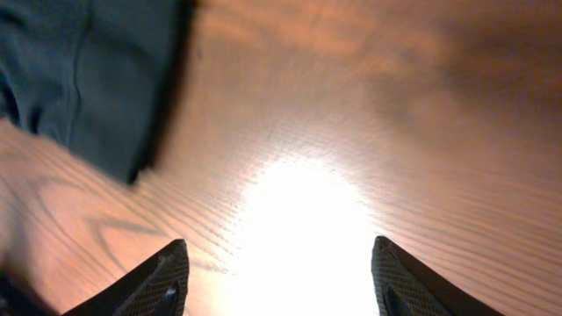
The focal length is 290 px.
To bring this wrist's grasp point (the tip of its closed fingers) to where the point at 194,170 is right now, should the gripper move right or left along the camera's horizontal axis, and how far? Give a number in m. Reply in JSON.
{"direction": "left", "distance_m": 0.069}

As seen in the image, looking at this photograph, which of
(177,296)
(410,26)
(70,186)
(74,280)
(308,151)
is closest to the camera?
(177,296)

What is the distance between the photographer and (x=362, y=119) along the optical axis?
6.97 inches

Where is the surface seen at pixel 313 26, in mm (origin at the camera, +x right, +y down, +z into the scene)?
(23, -83, 181)

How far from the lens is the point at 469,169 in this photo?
158 mm

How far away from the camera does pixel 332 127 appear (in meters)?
0.185

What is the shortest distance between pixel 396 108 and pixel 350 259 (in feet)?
0.340

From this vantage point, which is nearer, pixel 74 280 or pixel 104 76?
pixel 104 76

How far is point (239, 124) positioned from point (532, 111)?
17.3 centimetres

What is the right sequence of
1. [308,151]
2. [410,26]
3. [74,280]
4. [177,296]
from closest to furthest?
[177,296] → [410,26] → [308,151] → [74,280]

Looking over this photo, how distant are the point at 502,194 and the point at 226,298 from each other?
21.4 centimetres

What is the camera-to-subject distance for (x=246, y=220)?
0.223 m

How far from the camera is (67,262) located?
0.336 meters

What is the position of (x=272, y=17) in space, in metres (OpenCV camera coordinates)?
(-0.004, -0.093, 0.191)

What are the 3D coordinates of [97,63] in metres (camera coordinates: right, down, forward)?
(-0.161, -0.083, 0.252)

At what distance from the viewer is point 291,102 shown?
19.4cm

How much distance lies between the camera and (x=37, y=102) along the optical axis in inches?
11.90

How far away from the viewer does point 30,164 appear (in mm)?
337

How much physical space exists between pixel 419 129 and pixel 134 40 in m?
0.230

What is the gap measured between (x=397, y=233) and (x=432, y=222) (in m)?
0.022

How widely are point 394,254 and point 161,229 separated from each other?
235 mm

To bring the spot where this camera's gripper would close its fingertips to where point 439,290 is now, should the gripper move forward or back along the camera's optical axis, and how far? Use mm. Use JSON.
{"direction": "back", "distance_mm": 34}

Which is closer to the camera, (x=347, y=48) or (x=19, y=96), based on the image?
(x=347, y=48)

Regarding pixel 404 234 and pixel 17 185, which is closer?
pixel 404 234

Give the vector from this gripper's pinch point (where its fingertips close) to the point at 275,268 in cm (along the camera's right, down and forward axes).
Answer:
(-0.2, 5.1, 12.4)

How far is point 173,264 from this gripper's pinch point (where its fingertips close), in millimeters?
33

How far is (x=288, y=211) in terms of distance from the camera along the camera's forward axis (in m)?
0.207
